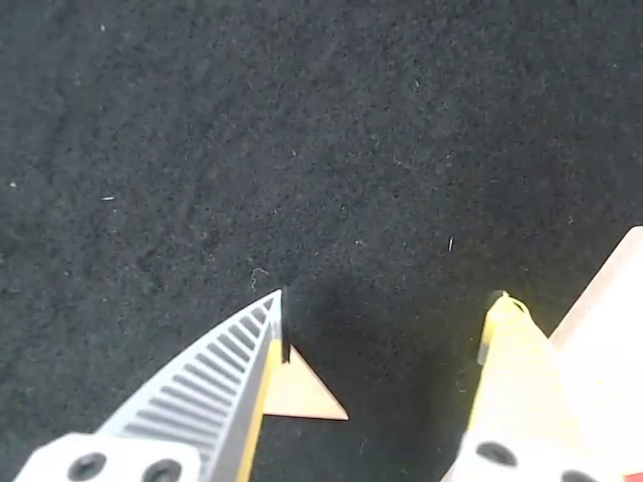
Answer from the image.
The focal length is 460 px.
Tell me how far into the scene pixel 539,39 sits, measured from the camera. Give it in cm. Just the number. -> 15.8
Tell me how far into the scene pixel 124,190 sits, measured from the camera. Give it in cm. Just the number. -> 14.4
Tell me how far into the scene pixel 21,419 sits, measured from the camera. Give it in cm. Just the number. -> 14.3
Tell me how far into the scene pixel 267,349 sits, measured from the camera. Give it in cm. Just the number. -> 11.3
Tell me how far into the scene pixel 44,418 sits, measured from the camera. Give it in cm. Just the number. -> 14.3
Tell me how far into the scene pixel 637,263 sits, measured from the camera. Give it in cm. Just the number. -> 16.2
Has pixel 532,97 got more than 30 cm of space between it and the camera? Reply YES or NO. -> NO
